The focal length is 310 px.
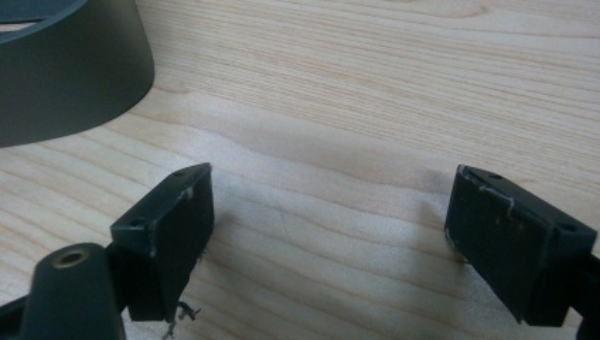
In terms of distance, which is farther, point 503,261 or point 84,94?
point 84,94

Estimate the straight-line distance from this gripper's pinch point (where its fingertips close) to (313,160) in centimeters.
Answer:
1.1

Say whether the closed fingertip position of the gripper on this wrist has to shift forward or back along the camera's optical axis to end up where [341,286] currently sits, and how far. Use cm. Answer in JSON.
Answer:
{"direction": "back", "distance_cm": 1.9}

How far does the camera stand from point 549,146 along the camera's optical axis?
11.7 cm

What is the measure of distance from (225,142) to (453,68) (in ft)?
0.341

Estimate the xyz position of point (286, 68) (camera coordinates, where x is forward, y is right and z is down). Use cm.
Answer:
(13.6, -0.6, -4.4)

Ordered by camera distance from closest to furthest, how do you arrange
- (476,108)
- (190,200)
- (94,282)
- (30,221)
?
1. (94,282)
2. (190,200)
3. (30,221)
4. (476,108)

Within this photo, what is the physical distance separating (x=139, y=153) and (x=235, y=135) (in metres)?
0.037

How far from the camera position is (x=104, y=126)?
122 millimetres

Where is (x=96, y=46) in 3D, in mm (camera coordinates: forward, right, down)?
(102, -68, -41)

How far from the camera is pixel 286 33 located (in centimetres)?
14.6

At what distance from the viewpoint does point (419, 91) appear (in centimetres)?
12.9

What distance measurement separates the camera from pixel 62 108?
109 millimetres

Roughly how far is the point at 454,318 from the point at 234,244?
70 mm

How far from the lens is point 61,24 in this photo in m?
0.090

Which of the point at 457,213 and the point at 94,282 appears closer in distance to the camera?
the point at 94,282

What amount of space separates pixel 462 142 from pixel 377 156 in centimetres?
3.4

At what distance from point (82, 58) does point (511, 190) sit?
13.1 centimetres

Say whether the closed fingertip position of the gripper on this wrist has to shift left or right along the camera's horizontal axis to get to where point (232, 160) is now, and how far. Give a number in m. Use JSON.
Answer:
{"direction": "left", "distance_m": 0.034}

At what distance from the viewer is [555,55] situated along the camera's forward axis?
0.139 metres

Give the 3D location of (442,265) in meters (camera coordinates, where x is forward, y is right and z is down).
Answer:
(0.096, 0.045, 0.030)

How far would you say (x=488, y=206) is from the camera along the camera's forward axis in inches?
2.89

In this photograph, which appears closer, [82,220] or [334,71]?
[82,220]

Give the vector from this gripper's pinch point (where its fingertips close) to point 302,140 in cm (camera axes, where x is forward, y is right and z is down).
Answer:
(0.6, -0.8, -1.8)

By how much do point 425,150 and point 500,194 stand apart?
48mm

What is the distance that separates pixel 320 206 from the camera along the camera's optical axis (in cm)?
10.6

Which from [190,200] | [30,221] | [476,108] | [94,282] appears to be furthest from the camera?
[476,108]
